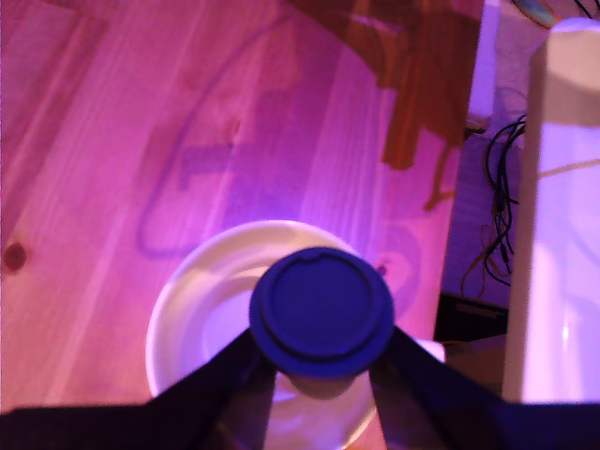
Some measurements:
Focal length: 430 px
Operator: Estimate how far from the lens the point at 424,83 is. In cm, please. Leave out the unit.
Robot: 28.1
Operator: From where this photo was taken, how far away is the point at 125,211, in cm? Leave out the unit.
Robot: 23.4
Operator: In this photo, does the point at 159,264 lie less than 10 cm from the point the shot was taken from?
Robot: no
